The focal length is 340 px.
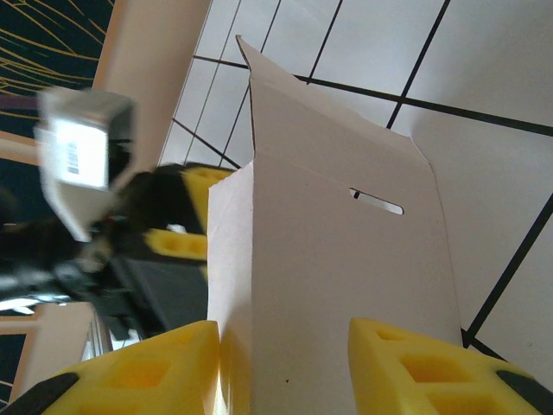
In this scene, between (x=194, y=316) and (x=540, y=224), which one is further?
(x=194, y=316)

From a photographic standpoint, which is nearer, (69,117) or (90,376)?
(90,376)

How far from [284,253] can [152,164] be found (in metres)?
0.601

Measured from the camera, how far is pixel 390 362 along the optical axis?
0.217 ft

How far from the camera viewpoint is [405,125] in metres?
0.209

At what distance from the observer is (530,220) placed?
150 mm

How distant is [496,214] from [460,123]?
5.4 centimetres

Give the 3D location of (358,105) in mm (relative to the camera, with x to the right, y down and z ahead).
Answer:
(58, -75, 242)

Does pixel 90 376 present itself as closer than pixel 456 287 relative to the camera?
Yes

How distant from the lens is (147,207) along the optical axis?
0.710 feet

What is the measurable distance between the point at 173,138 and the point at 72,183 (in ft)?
1.218

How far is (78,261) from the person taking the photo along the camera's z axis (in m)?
0.188

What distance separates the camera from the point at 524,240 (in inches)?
5.94

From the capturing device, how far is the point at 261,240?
0.102m

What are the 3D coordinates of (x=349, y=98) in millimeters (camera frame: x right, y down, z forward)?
(54, -82, 249)

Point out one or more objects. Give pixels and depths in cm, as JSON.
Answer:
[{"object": "paper box", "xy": [328, 260], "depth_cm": 11.8}]

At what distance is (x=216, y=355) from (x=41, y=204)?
635mm

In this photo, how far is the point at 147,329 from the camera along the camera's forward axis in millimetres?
191
